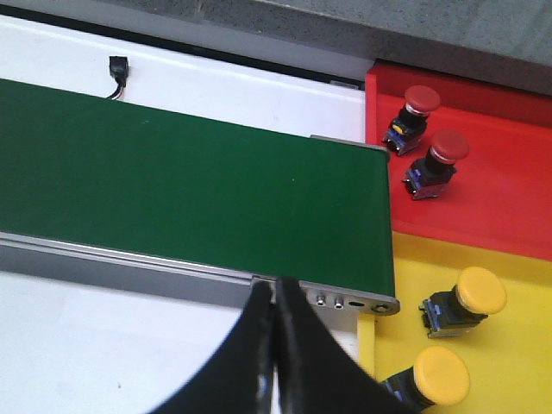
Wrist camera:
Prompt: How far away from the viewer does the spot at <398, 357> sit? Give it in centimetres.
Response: ~36.2 centimetres

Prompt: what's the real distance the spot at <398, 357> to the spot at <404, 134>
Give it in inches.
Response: ~9.4 inches

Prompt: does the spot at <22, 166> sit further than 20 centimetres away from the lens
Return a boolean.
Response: true

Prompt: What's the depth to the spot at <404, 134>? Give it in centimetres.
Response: ~47.6 centimetres

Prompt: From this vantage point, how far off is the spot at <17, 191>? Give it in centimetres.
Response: ~32.5 centimetres

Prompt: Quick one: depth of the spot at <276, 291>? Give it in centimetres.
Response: ~10.5 centimetres

